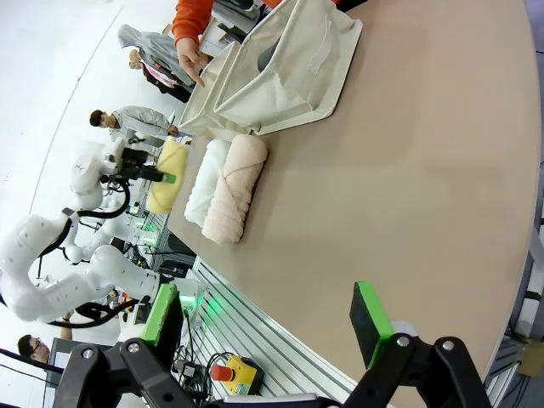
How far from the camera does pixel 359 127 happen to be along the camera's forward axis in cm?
40.4

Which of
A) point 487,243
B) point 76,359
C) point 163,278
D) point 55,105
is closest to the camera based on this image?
point 76,359

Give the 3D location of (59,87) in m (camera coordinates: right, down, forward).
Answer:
(-3.709, -2.133, 4.142)

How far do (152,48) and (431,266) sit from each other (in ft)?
9.424

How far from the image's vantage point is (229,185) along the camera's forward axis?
568mm

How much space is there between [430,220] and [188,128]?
76.9cm

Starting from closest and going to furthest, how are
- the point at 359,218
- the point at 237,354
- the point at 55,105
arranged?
the point at 359,218, the point at 237,354, the point at 55,105

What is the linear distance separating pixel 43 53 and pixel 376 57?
6.047m

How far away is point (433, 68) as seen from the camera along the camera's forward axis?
1.037 feet

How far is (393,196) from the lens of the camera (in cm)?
32.1

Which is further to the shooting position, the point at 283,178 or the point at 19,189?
the point at 19,189

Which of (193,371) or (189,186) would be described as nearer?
(193,371)

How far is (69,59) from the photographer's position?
4.210m

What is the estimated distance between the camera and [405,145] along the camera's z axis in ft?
1.075

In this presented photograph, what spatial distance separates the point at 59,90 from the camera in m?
4.148

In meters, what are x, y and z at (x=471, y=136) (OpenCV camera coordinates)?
(0.196, -0.073, 0.255)

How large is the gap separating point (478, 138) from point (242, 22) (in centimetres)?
229.0

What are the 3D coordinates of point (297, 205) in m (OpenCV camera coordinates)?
(0.038, -0.007, 0.467)

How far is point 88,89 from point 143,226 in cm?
357.6

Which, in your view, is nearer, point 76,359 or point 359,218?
point 76,359

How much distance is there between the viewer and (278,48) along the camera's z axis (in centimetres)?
40.2

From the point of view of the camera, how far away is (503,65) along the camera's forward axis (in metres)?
0.231

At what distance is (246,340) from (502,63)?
0.753 meters
